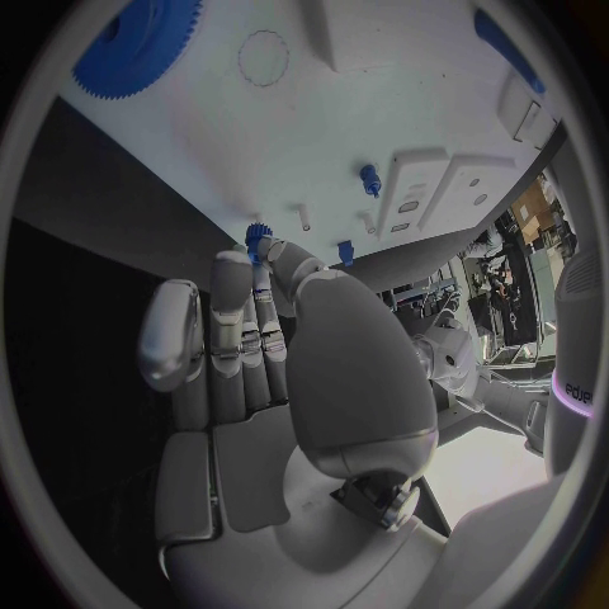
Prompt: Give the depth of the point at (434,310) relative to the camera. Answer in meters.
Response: 1.29 meters

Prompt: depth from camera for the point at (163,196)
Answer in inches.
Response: 4 inches

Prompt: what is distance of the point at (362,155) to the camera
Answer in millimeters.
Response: 101 millimeters

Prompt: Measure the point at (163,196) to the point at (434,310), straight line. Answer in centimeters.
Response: 180 centimeters

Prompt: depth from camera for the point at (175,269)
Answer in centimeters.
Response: 18 centimeters

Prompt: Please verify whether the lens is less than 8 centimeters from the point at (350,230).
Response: no

